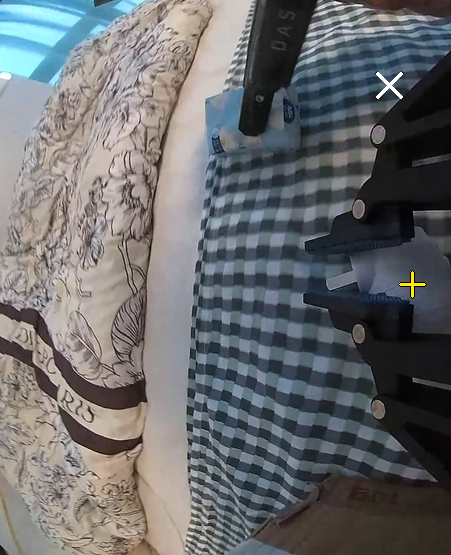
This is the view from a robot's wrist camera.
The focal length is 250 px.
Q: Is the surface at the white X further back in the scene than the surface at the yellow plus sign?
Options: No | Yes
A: Yes
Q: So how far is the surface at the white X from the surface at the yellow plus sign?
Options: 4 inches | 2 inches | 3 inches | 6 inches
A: 6 inches
